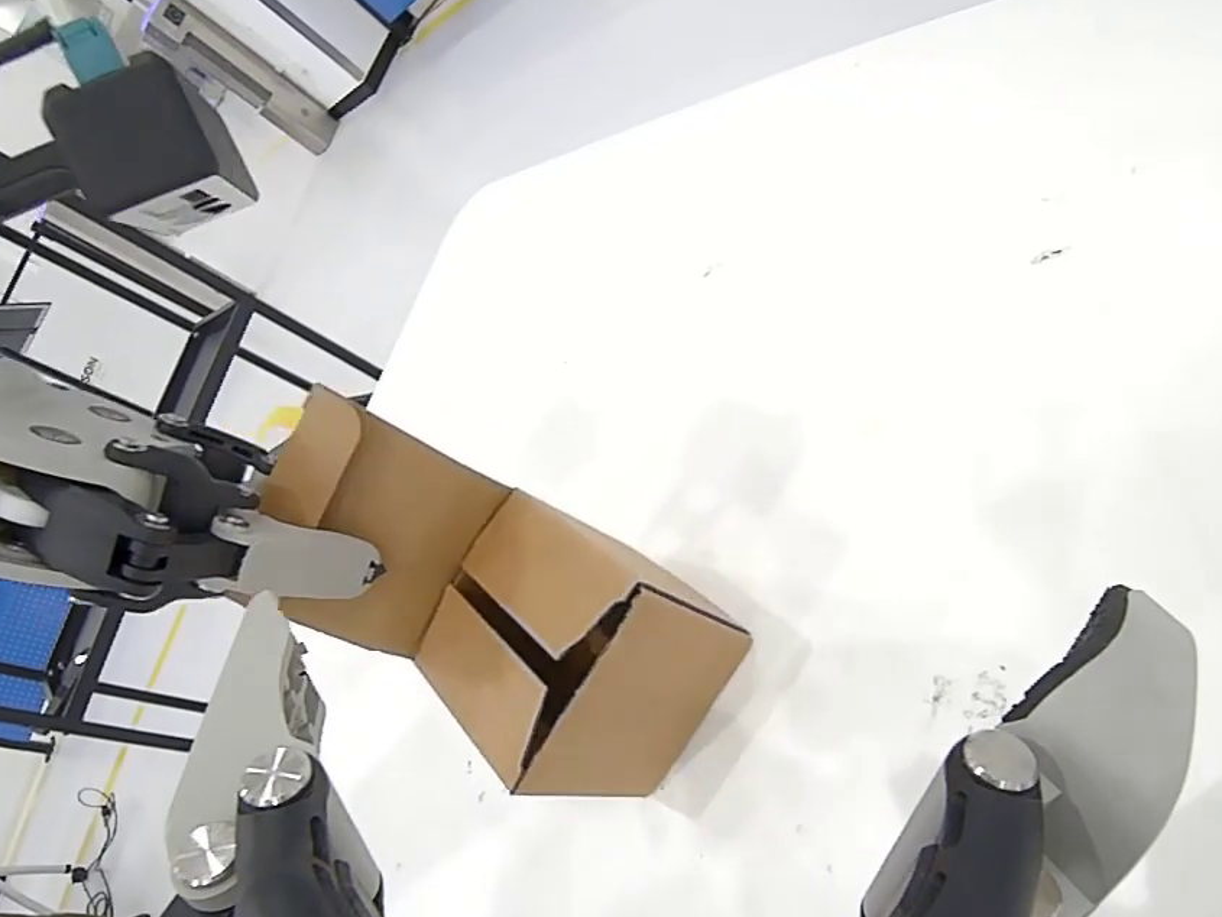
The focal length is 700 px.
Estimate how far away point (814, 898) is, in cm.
23.5
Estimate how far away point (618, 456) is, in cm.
39.0
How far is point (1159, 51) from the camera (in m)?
0.251
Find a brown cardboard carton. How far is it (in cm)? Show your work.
Pixel: (600, 651)
Edge pixels: (272, 474), (686, 744)
Span in the image = sqrt((686 - 272)**2 + (744 - 474)**2) = 494 px
Actual span ~ 18.2 cm
Distance = focal length * actual span / span in the image = 700 * 18.2 / 494 = 25.8 cm
